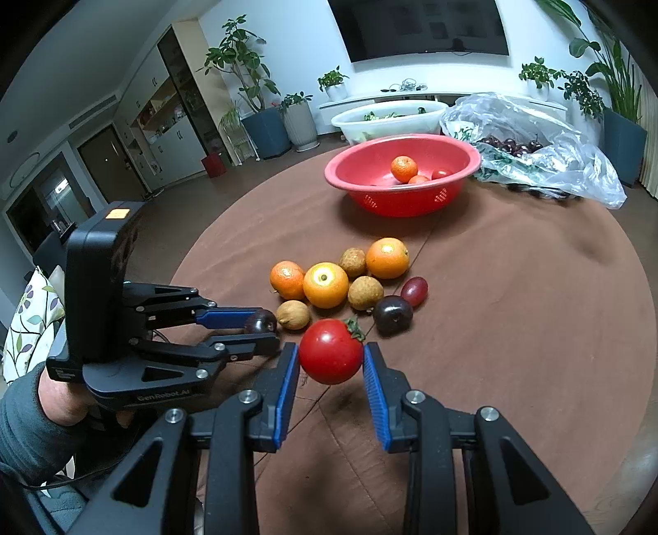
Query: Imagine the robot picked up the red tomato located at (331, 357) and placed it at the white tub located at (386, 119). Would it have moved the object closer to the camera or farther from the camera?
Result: farther
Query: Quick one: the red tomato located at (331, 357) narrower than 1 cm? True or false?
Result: false
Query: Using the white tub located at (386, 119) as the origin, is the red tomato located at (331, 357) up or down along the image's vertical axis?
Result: down
